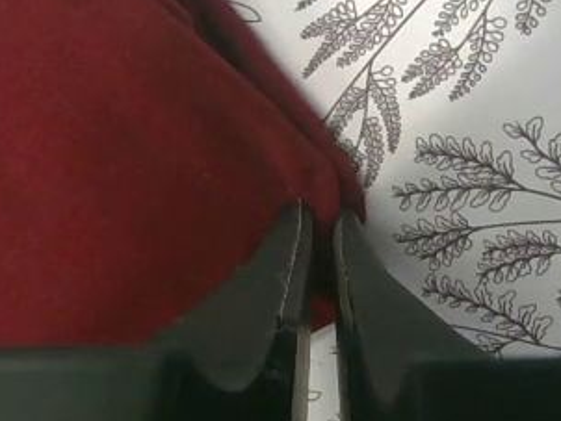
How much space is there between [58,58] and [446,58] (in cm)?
7.2

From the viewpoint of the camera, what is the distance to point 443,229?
0.485 ft

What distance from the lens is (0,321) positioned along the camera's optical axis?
0.519ft

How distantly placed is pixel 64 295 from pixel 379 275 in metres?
0.075

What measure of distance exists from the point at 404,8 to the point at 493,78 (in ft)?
0.071

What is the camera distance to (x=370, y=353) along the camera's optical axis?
7.9 centimetres

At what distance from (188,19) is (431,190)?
58 millimetres

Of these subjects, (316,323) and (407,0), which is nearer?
(407,0)

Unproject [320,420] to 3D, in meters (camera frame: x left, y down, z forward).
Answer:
(-0.009, 0.048, 0.173)

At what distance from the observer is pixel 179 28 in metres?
0.132

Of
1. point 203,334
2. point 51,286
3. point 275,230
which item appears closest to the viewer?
point 203,334

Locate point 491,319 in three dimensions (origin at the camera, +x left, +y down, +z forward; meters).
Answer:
(-0.044, 0.023, 0.151)

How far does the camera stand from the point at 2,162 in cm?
14.5

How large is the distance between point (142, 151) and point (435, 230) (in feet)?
0.198

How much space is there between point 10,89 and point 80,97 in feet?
0.046

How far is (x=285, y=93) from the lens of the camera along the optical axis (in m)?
0.148

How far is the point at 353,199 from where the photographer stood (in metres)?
0.150

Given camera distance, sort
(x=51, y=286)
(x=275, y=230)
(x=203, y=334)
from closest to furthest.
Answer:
(x=203, y=334) < (x=275, y=230) < (x=51, y=286)

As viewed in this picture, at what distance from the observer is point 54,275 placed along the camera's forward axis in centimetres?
15.1

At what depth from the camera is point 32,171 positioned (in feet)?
0.472

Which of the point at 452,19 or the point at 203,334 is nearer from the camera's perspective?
the point at 203,334

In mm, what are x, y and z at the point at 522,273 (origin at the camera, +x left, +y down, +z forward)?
(-49, 13, 145)

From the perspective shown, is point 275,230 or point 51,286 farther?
point 51,286
